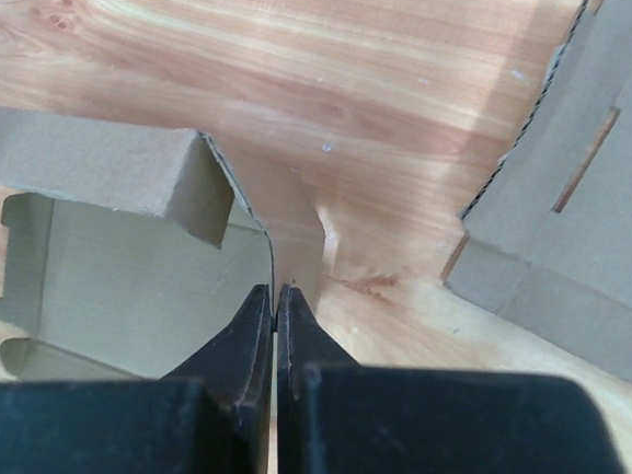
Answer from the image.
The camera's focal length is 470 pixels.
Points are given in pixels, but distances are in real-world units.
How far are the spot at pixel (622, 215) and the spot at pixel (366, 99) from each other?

101 millimetres

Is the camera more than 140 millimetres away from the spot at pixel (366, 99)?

Yes

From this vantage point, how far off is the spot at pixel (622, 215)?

174 millimetres

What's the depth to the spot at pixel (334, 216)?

198 millimetres

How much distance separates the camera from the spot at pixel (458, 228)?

189 millimetres

